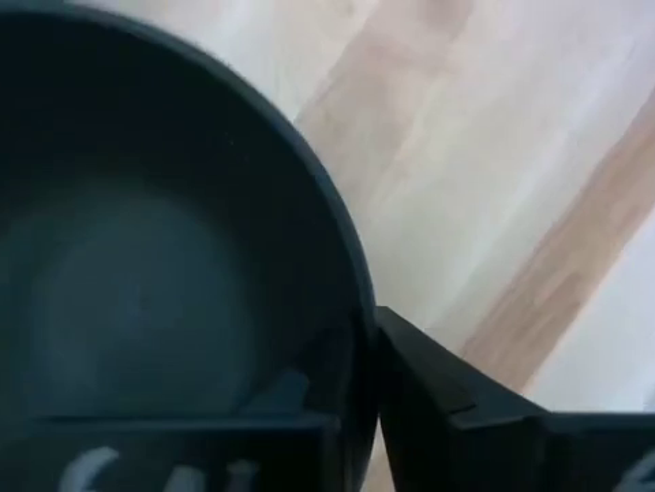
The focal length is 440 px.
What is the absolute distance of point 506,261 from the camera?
0.17 metres

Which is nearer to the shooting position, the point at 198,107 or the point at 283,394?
the point at 283,394

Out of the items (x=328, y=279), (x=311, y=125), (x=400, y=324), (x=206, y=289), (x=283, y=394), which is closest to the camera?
(x=283, y=394)

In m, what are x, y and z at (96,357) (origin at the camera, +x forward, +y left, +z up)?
(0.137, 0.073, -0.035)

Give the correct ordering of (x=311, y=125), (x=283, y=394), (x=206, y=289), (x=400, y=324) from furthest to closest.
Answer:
1. (x=311, y=125)
2. (x=206, y=289)
3. (x=400, y=324)
4. (x=283, y=394)

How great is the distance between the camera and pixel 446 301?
0.553 ft

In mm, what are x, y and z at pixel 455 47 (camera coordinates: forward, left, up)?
(166, -48, 74)

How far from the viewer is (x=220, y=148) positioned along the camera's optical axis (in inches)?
4.79

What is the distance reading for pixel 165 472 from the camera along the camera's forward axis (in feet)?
0.12

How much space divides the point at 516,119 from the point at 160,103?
127 millimetres

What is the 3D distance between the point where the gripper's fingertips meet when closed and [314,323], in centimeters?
1.9

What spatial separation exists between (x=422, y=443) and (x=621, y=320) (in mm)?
147

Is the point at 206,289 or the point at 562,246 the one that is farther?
the point at 562,246

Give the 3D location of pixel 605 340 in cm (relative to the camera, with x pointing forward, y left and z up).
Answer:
(17.3, -10.8, -3.7)

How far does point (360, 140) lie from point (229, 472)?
5.60 inches

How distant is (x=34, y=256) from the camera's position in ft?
0.44

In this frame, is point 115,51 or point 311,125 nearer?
point 115,51

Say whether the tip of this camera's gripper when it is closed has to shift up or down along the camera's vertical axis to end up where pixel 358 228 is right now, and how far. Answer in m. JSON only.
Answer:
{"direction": "up", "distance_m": 0.027}

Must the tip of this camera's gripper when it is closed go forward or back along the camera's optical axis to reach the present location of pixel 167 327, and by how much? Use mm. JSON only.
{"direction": "forward", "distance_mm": 29}

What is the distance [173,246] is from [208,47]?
0.08 metres

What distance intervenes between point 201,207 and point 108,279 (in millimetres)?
38

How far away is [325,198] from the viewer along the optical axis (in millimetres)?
107

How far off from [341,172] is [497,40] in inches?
3.04

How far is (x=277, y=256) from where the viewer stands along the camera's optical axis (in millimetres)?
129

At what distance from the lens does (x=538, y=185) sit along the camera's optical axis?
170 millimetres

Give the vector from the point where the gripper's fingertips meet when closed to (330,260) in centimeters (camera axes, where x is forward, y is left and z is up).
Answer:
(0.5, 0.7, 1.6)

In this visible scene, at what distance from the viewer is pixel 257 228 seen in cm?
13.0
